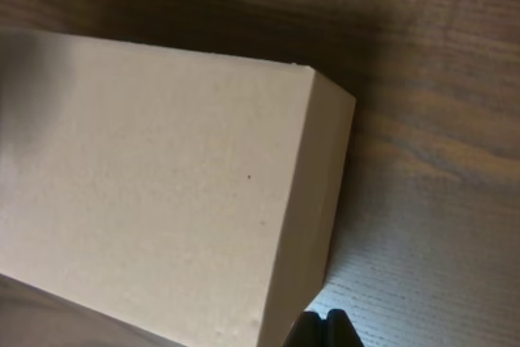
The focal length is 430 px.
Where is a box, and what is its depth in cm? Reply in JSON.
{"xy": [168, 149], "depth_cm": 20.3}
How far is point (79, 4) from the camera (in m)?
0.336
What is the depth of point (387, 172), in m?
0.277
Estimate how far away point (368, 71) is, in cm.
27.8
